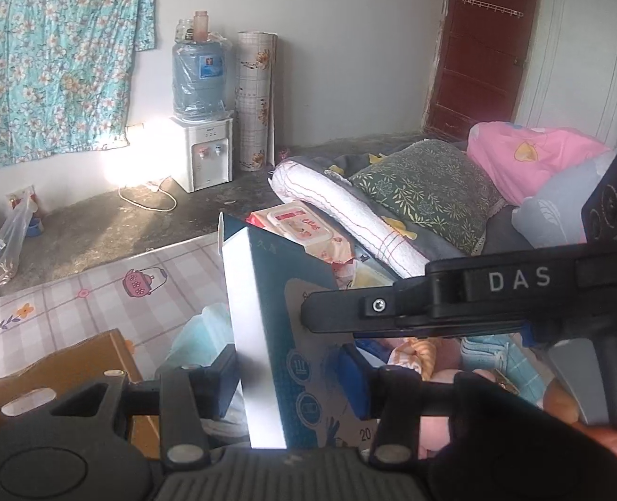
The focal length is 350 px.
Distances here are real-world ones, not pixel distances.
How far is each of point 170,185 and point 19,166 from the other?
84.2cm

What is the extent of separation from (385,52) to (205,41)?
1430mm

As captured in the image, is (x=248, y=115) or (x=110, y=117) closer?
(x=110, y=117)

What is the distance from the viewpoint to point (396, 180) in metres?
0.680

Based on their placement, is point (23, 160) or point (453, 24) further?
point (453, 24)

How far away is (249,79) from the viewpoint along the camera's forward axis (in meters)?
1.667

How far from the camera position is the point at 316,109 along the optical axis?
2188 millimetres

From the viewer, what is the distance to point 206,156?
1.674 m

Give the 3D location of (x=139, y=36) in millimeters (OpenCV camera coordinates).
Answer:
(-788, -1040, 1315)

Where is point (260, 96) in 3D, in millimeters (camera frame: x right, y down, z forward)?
(-248, -825, 1745)

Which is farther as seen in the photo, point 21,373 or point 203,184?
point 203,184

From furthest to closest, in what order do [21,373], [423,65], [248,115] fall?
[423,65]
[248,115]
[21,373]

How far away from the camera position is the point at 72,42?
1117mm

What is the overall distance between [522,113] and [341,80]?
1427 millimetres

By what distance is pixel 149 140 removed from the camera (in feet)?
5.439

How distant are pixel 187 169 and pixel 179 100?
35.8 cm

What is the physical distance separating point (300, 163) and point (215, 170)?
1.173 m

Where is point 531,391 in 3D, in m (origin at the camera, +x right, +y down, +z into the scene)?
(0.303, 0.184, 0.375)

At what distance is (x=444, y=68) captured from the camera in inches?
101.06

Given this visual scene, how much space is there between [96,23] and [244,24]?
0.776 metres

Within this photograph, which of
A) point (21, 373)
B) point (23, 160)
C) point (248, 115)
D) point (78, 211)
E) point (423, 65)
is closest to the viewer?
point (21, 373)

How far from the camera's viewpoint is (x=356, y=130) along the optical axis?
249.3 cm

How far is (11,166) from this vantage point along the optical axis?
1.218 metres
